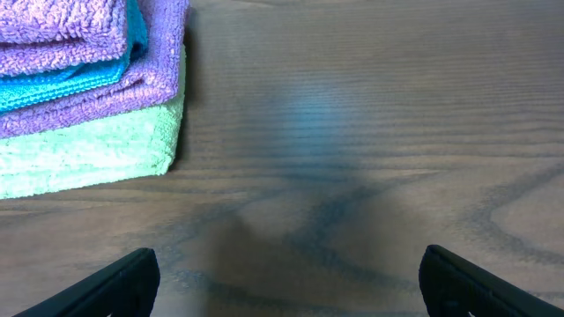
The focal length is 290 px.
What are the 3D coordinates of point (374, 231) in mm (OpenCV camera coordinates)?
(56, 45, 177)

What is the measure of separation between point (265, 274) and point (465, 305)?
0.12 metres

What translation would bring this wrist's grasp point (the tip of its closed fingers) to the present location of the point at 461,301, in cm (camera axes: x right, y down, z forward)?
(4.2, -0.1, -3.0)

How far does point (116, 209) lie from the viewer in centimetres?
18.1

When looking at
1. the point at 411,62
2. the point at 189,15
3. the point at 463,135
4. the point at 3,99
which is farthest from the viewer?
the point at 189,15

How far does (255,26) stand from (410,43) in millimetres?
137

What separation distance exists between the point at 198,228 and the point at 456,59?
24.5 cm

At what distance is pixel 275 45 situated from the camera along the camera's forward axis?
24.5cm

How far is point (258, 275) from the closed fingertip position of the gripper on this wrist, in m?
0.08

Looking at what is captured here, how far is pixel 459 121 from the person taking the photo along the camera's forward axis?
0.21 meters

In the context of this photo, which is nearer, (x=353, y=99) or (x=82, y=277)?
(x=82, y=277)

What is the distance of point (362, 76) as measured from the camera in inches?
9.10

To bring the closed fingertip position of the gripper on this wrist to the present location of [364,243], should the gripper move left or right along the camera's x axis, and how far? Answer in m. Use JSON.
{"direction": "right", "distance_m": 0.050}

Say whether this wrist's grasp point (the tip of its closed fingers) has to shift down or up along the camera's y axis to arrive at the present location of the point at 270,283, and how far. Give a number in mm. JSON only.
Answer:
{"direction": "down", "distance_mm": 37}

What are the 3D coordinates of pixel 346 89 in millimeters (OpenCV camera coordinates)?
(49, -55, 225)

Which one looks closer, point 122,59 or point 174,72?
point 122,59

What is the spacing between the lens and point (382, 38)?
0.25 metres

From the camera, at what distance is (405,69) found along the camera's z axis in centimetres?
23.5

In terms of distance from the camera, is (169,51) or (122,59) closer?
(122,59)

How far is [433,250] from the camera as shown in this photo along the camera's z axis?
84 mm

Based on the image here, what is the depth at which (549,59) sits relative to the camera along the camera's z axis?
0.24 meters

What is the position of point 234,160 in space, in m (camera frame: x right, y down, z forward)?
(-0.034, 0.001, 0.197)

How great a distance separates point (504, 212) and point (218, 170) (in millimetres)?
189

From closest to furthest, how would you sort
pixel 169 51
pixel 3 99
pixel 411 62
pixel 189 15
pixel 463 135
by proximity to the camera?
pixel 3 99
pixel 169 51
pixel 463 135
pixel 411 62
pixel 189 15

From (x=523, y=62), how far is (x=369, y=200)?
0.627 ft

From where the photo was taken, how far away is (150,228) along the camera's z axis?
176 mm

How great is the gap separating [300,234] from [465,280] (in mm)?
116
